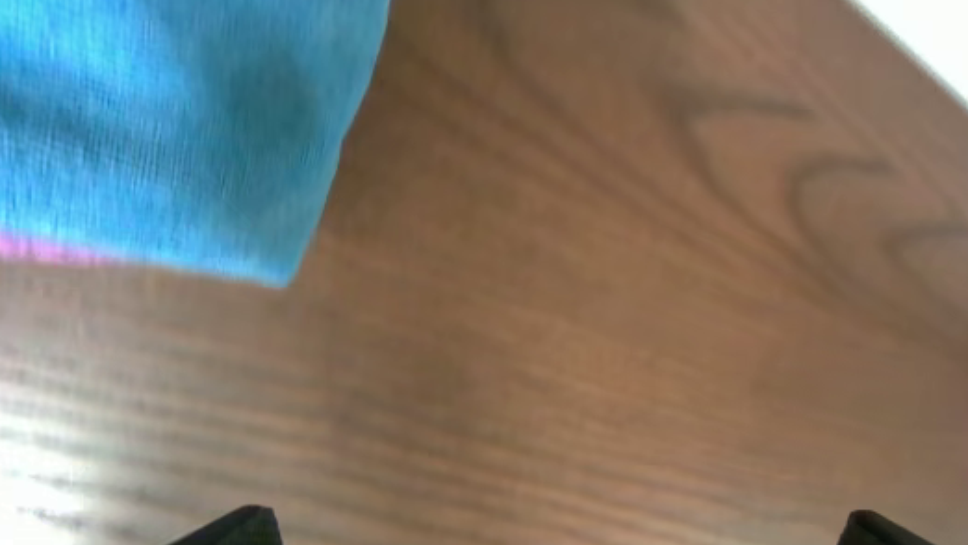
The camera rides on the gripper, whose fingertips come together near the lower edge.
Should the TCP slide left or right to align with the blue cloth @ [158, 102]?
left
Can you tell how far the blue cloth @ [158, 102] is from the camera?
about 133 millimeters
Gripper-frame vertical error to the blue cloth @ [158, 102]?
up by 58 millimeters
